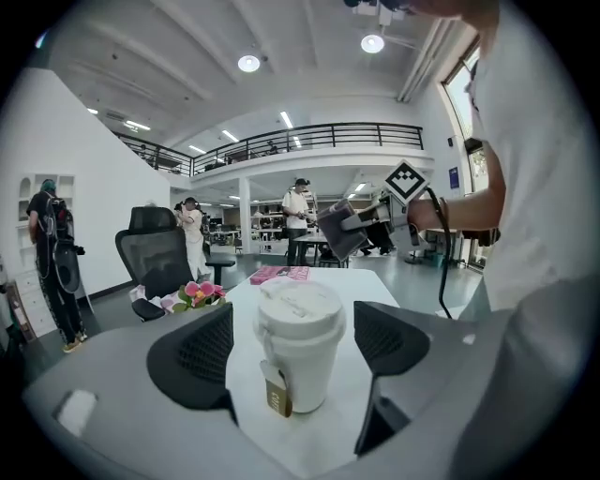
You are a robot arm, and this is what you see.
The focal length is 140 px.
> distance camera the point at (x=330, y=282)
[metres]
About 0.569 m.
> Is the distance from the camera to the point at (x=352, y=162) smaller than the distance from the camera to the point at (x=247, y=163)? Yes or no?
Yes.
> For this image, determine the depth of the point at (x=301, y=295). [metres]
About 0.126 m.
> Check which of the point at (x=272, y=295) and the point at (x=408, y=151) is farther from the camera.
The point at (x=408, y=151).
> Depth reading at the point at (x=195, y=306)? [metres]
About 0.233 m.
